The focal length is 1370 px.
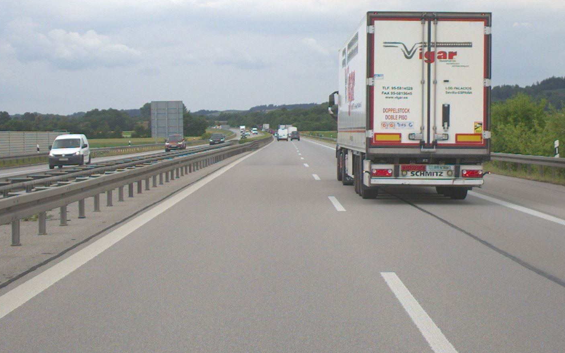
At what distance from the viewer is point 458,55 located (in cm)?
2734

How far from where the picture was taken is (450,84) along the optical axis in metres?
27.3

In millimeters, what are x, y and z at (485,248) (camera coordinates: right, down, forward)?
(2600, 915, 17554)

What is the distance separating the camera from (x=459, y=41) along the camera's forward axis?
1077 inches

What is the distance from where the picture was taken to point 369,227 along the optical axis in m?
21.5

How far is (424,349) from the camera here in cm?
954

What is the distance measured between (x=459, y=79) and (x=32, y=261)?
13.5 m

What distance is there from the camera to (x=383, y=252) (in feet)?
56.3

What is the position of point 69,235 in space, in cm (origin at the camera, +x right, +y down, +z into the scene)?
(-306, 84, 1971)

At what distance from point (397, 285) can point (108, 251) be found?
4.97 meters

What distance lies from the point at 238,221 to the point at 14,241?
4.96 metres

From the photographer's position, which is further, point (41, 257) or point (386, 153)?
point (386, 153)

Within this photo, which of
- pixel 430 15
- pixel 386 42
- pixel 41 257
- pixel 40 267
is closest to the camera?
pixel 40 267

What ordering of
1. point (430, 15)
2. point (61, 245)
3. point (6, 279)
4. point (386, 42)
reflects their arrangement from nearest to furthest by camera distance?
1. point (6, 279)
2. point (61, 245)
3. point (386, 42)
4. point (430, 15)

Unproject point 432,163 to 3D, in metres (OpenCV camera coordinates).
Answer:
(3.02, -0.26, 27.65)

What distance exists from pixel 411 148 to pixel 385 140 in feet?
2.10

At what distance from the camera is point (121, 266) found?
15.3 m

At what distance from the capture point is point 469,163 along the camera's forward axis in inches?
1090

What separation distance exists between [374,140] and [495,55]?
3687mm

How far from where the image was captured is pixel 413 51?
89.7 ft

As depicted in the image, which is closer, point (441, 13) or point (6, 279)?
point (6, 279)

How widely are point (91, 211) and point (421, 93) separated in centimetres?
700
